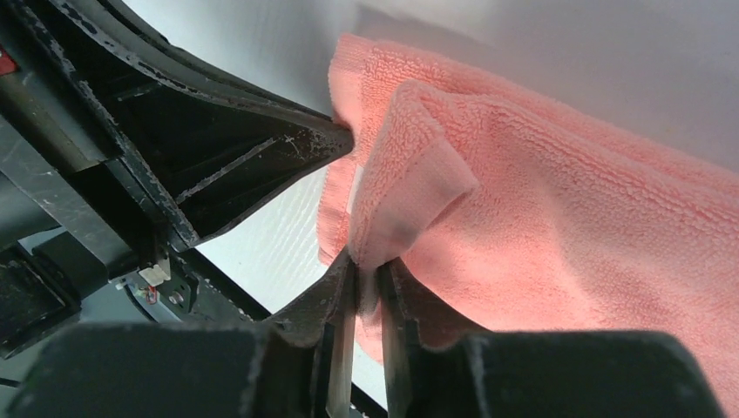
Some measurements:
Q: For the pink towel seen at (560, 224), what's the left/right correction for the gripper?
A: 6.8cm right
